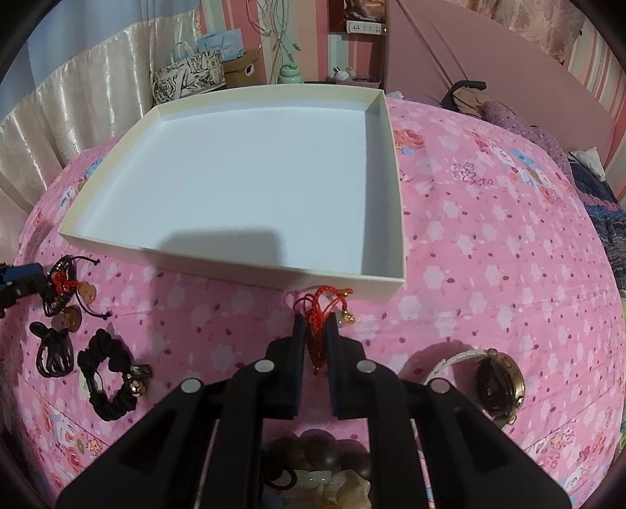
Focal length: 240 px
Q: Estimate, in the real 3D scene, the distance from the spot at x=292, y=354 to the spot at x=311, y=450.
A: approx. 2.5 inches
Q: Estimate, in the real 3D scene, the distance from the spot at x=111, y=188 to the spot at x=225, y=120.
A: approx. 6.8 inches
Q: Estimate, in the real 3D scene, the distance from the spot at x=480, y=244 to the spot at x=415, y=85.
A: approx. 38.3 inches
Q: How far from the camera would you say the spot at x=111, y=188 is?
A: approx. 8.5 inches
